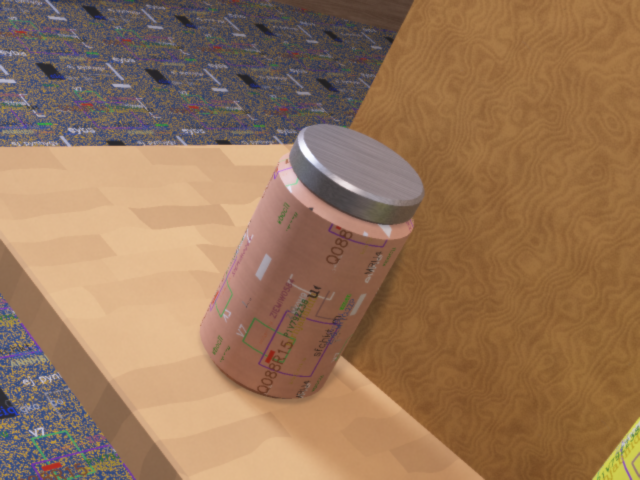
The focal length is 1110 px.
Quick one: depth of the jar at (310, 261)?
A: 36.7 centimetres
B: 53.9 centimetres
C: 25.0 centimetres
D: 79.0 centimetres
Answer: B
Let me know the depth of the point at (462, 403).
A: 29.2 centimetres
B: 42.2 centimetres
C: 60.9 centimetres
D: 20.2 centimetres
Answer: C
Looking at this photo, what's the depth of the point at (629, 450)?
A: 100.8 centimetres
B: 221.7 centimetres
C: 487.4 centimetres
D: 45.9 centimetres
Answer: D
